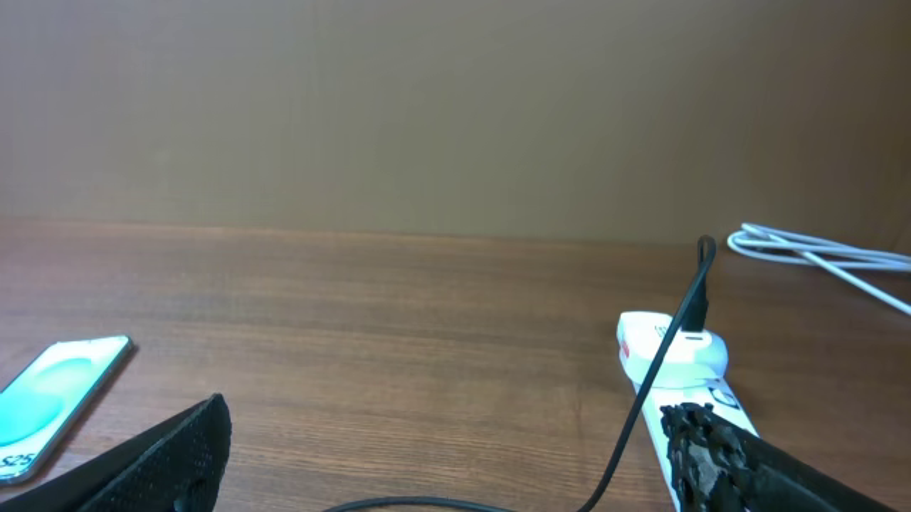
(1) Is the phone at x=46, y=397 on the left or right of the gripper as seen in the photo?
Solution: left
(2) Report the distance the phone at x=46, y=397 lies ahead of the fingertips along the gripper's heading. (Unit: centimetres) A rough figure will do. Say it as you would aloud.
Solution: twenty centimetres
